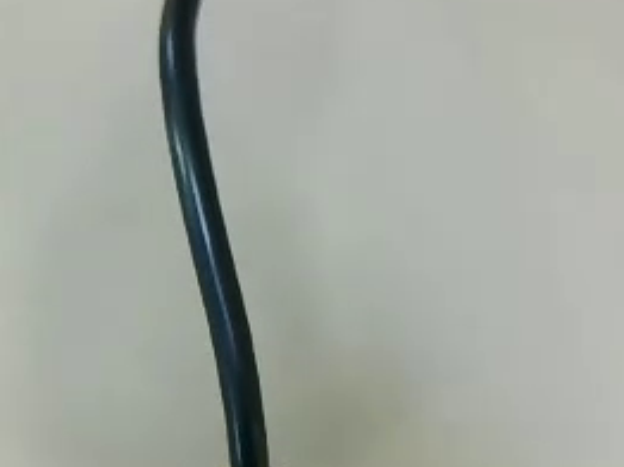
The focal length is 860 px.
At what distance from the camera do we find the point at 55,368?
26.2 cm

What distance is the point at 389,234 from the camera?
0.261 meters

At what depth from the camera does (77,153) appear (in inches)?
10.45

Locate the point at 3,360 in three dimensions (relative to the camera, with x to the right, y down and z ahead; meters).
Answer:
(-0.098, 0.040, 0.262)

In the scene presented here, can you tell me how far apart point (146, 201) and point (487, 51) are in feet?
0.379

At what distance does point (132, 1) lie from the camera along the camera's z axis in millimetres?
268

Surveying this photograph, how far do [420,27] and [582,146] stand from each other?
6.2 cm

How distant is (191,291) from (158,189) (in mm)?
33

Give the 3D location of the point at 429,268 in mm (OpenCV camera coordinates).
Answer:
(36, 10, 260)

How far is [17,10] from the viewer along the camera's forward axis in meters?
0.269

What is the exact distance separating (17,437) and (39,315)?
4.0cm

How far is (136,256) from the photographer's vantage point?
0.863 feet

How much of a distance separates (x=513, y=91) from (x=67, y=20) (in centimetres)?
14.3

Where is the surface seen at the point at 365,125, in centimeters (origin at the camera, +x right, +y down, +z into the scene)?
(1.7, -3.3, 26.3)

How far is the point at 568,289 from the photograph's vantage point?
0.849ft

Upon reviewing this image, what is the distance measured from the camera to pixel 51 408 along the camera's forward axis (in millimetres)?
261

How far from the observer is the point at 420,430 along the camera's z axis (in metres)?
0.258
